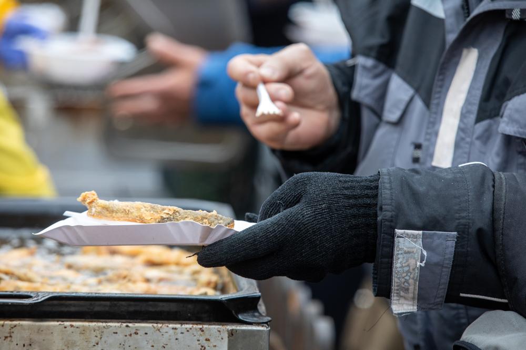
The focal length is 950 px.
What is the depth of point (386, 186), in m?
0.828
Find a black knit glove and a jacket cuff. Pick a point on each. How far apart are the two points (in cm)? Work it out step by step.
Black knit glove: pixel (304, 230), depth ≈ 81.4 cm
Jacket cuff: pixel (436, 238), depth ≈ 82.4 cm
Gap across the image ≈ 11.5 cm
Depth gap = 82.4 - 81.4 = 1.0 cm
Straight-line distance = sqrt(gap across the image^2 + depth gap^2) = sqrt(11.5^2 + 1.0^2) = 11.5 cm
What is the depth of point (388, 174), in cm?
83.8
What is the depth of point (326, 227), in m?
0.821
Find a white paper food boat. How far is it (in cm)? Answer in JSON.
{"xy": [134, 232], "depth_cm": 81.8}
